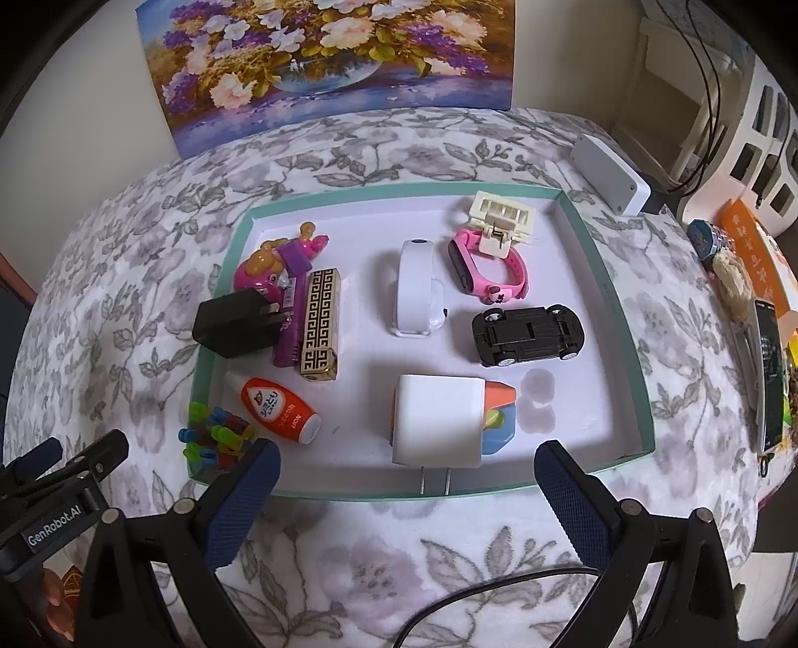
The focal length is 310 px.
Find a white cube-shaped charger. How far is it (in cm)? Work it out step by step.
Pixel: (438, 419)
Edge pixels: (436, 467), (441, 376)
Apparent size = √((441 - 436)² + (467 - 376)²) = 91 px
Physical size ≈ 4.1 cm
Distance = focal length × physical size / apparent size = 310 × 4.1 / 91 = 14.0 cm
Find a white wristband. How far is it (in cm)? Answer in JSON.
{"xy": [416, 288], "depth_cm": 16.7}
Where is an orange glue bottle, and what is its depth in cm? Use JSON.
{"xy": [279, 409], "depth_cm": 16.6}
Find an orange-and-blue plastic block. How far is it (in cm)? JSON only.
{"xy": [500, 417], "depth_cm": 15.8}
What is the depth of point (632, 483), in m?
0.15
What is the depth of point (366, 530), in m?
0.16
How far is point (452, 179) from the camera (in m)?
0.27
